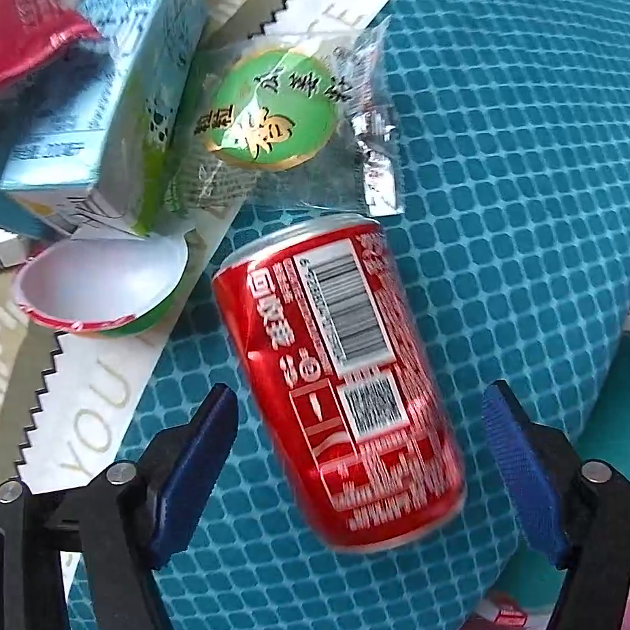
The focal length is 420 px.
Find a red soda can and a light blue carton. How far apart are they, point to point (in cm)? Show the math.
Red soda can: at (347, 382), depth ~ 10.8 cm
Light blue carton: at (109, 89), depth ~ 9.9 cm
Offset across the image ~ 11.0 cm
Depth offset = 10.8 - 9.9 = 0.9 cm
Straight-line distance = sqrt(offset across the image**2 + depth offset**2) = sqrt(11.0**2 + 0.9**2) = 11.0 cm
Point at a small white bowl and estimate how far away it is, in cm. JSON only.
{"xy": [103, 286], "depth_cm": 12.5}
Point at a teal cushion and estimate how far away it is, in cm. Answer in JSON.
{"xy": [504, 130], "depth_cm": 18.4}
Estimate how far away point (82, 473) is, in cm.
13.4
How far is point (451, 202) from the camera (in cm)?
17.4
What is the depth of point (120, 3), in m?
0.107
